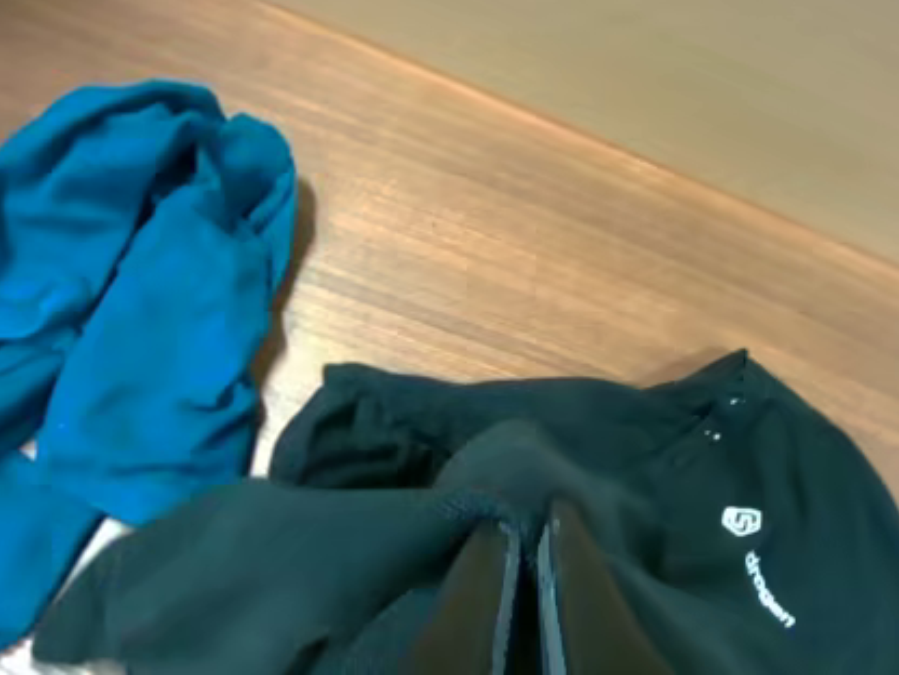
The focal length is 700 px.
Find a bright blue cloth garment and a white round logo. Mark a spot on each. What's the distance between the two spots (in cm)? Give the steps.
Bright blue cloth garment: at (57, 299), depth: about 40.6 cm
White round logo: at (740, 515), depth: about 42.9 cm
Gap in the image plane: about 42.6 cm
Depth gap = 42.9 - 40.6 = 2.3 cm
Total distance = sqrt(gap in the image plane^2 + depth gap^2) = sqrt(42.6^2 + 2.3^2) = 42.7 cm
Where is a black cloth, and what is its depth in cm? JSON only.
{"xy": [759, 565], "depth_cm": 41.2}
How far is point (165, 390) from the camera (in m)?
0.41
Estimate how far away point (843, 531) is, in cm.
43.9
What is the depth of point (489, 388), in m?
0.46
